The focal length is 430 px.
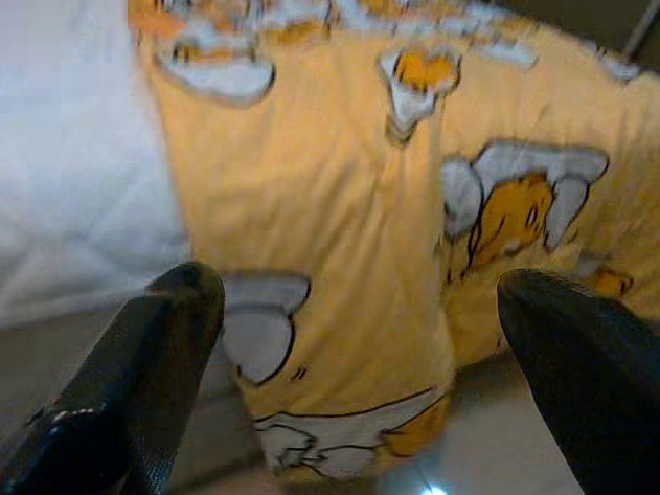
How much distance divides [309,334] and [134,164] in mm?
244

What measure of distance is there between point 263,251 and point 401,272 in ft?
0.522

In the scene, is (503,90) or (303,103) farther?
(503,90)

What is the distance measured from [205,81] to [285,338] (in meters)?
0.291

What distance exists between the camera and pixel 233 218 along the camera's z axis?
0.391 meters

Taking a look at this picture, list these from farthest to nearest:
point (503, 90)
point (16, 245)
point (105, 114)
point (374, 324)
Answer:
point (503, 90) > point (374, 324) > point (105, 114) > point (16, 245)

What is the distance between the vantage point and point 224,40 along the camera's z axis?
1.773ft

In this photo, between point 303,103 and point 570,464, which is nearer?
point 570,464

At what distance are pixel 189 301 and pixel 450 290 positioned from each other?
52.6 cm

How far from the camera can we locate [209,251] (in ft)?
1.281

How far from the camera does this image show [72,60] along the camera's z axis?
1.575ft

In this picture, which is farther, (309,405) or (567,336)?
(309,405)

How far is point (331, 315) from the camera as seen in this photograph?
18.39 inches

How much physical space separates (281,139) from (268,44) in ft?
0.684

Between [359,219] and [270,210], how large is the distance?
9.1 centimetres

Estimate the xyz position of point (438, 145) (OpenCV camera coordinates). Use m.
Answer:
(0.120, -0.112, 0.476)

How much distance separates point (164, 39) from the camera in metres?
0.539

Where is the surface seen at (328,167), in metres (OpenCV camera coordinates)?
(-0.001, -0.077, 0.415)

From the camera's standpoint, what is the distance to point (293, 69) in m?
0.490

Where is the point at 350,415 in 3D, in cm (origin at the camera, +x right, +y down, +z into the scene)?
(2.7, 21.7, 55.4)

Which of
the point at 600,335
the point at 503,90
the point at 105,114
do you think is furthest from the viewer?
the point at 503,90

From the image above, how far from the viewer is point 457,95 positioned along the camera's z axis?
1.756 ft

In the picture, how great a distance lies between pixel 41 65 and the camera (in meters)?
0.461
